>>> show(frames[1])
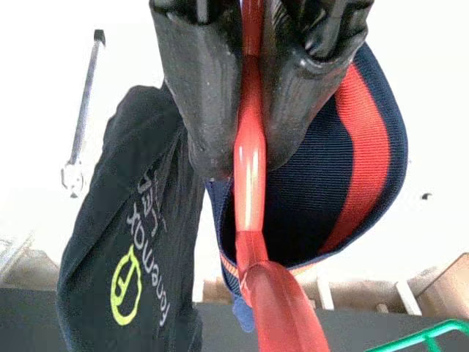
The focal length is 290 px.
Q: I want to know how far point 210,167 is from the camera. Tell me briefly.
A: Roughly 8.0 cm from the viewpoint.
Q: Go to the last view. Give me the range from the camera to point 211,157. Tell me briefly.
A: 7.5 cm.
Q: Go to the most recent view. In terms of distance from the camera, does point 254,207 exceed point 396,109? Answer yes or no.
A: No.
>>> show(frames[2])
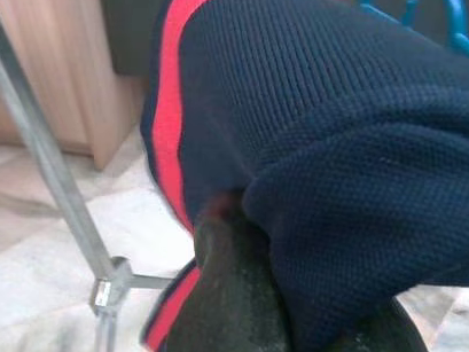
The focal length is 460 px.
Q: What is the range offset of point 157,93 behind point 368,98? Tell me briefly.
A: Something like 7.8 cm.
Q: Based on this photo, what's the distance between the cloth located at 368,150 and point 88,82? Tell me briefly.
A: Close to 116.0 cm.
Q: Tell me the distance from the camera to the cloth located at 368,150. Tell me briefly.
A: 5.7 cm or so.
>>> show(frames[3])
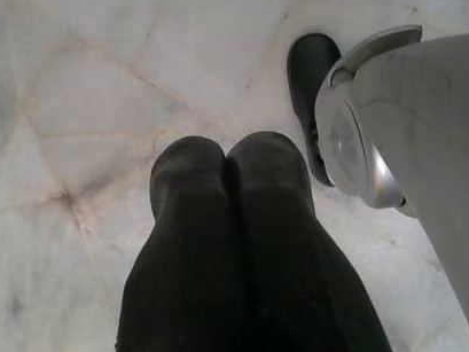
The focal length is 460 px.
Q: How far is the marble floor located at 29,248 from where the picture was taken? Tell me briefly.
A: The marble floor located at 29,248 sits about 68.2 cm away.
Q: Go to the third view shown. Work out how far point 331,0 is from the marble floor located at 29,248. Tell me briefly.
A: The distance is about 55.0 cm.
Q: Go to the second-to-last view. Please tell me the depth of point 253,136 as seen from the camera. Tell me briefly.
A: 7.6 cm or so.
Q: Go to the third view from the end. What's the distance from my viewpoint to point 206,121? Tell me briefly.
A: Point 206,121 sits about 6.2 cm away.
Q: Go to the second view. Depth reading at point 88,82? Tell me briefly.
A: 113.5 cm, roughly.
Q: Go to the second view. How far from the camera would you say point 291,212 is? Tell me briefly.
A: Roughly 6.2 cm.
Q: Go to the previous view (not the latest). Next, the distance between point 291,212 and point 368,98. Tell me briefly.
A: I get 1.8 cm.
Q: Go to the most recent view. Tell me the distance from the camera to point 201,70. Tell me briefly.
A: 58.9 cm.
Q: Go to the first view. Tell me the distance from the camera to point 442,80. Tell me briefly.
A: About 80.1 cm from the camera.
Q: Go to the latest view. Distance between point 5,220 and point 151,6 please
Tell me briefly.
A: About 38.6 cm, straight-line.
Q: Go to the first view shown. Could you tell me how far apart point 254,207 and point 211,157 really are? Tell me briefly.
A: I'd say 1.7 cm.
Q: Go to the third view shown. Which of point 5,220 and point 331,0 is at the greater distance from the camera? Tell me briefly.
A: That's point 5,220.
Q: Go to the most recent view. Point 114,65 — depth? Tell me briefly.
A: 59.2 cm.
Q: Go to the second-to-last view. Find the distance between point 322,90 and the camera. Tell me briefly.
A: Depth: 6.7 cm.
